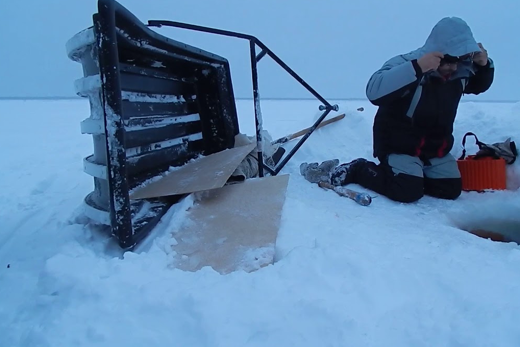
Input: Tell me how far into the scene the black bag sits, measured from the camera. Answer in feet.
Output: It's 8.6 ft away.
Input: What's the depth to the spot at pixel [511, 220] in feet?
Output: Roughly 7.7 ft from the viewpoint.
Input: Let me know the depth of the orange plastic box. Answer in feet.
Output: Close to 8.5 ft.
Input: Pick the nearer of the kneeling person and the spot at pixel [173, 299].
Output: I'd say the spot at pixel [173, 299].
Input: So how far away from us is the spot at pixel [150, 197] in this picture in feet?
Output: I'd estimate 6.4 ft.
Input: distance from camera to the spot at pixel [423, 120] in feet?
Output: Somewhere near 8.3 ft.
